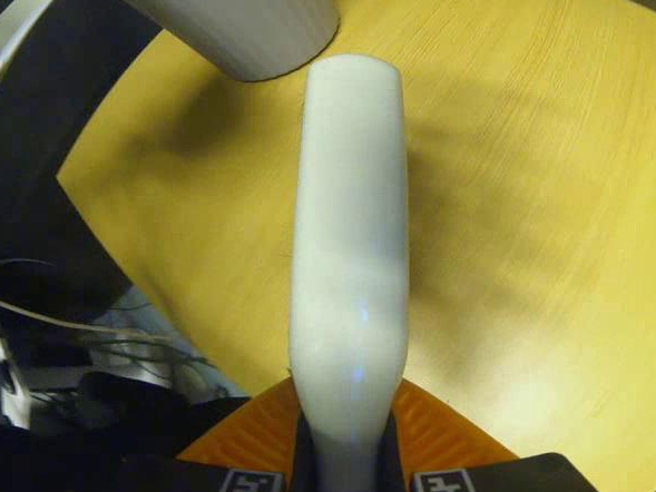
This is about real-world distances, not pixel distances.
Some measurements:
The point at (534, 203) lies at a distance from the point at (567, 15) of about 0.272 m.
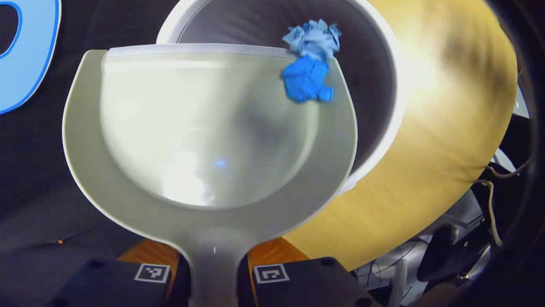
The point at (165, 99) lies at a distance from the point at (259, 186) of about 0.087 m.
